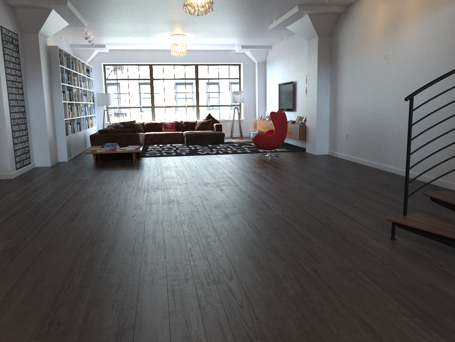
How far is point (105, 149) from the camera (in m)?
8.124
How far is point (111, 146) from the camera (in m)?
8.527
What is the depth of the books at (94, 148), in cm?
843.2
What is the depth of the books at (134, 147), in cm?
856.2
